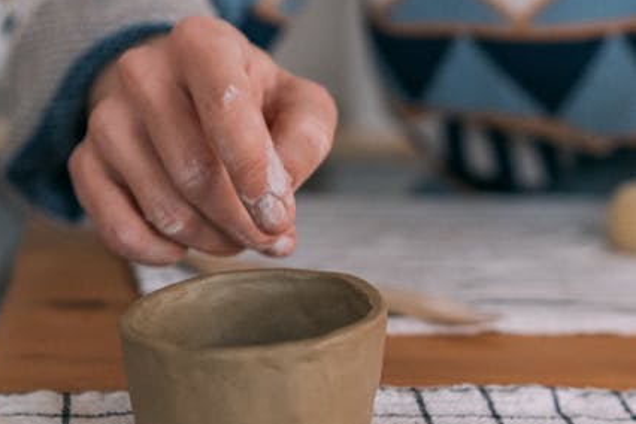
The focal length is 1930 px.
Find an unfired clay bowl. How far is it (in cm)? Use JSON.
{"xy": [256, 373], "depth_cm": 59.5}
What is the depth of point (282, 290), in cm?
66.2
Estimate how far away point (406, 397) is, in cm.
69.8
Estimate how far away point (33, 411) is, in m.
0.676
